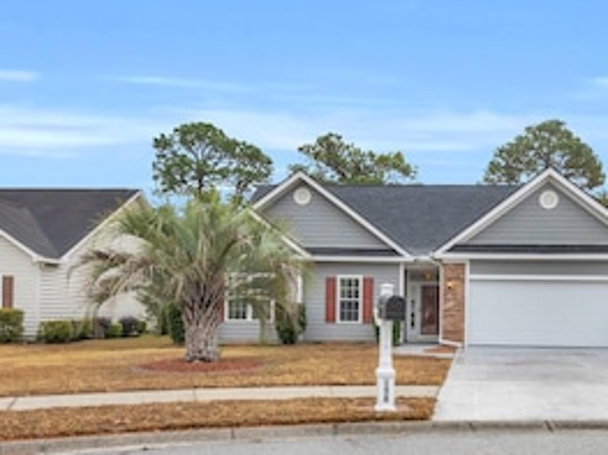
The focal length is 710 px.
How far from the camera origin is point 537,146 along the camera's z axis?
41800 mm

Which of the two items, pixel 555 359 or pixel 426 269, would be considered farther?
pixel 426 269

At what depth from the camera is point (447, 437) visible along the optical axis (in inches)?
291

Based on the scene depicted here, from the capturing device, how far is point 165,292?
16109mm

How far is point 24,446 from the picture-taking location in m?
7.29

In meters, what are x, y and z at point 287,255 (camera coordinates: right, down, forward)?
(-0.30, 0.69, 16.70)

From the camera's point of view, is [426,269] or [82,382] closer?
[82,382]

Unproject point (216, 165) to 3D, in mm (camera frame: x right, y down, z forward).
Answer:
(-5096, -3635, 45709)

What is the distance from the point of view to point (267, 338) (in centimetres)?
2279

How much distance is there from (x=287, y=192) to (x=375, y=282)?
172 inches

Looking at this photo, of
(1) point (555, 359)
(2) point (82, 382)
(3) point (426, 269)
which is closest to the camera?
(2) point (82, 382)

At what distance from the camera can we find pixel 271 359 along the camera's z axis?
56.0 feet

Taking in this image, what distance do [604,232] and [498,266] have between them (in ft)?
11.8

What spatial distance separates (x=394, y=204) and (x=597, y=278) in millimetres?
9127

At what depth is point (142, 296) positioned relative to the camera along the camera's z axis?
17.3 meters

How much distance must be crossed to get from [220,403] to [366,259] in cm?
1323

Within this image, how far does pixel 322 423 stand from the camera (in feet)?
26.2

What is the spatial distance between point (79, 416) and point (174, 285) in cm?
713

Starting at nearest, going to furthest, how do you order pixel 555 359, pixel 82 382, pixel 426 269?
pixel 82 382
pixel 555 359
pixel 426 269

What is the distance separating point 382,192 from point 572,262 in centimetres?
940

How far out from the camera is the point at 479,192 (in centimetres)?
2769

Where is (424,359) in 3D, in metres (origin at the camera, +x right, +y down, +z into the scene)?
(2.98, 3.25, 17.00)
